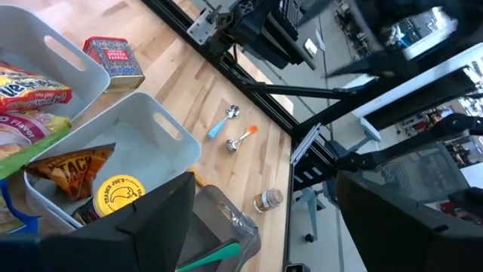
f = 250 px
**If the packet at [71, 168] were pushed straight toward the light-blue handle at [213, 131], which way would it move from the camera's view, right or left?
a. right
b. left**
a

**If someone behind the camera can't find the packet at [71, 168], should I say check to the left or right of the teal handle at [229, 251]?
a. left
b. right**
a

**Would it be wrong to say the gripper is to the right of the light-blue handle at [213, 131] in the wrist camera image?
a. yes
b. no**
b

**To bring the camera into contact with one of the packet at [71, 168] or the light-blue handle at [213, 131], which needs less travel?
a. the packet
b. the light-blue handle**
a

